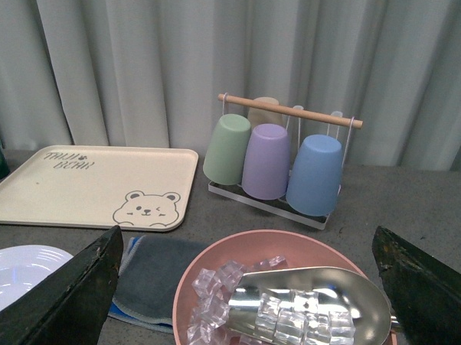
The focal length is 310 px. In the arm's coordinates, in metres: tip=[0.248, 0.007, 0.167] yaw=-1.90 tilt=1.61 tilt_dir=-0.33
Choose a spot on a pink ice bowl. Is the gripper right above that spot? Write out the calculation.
Pink ice bowl: at (301, 248)
Spot straight below the gripper: below the picture
Offset right in the picture ≈ 0.087 m
Offset up in the picture ≈ 0.196 m
Picture right, in the arm's axes = (cos(yaw), sin(yaw)) = (cos(-1.90), sin(-1.90)) = (-0.323, -0.946)
Picture up, in the arm's axes = (-sin(yaw), cos(yaw)) = (0.946, -0.323)
Move = offset right × picture right + offset up × picture up = 0.087 × (-0.323, -0.946) + 0.196 × (0.946, -0.323) = (0.157, -0.146) m
Goal = tip + move = (0.248, 0.007) + (0.157, -0.146) = (0.405, -0.139) m
Distance to move = √(0.157² + (-0.146)²) = 0.214 m
Lined up (within 0.02 m)? 0.214 ≥ 0.02, so no
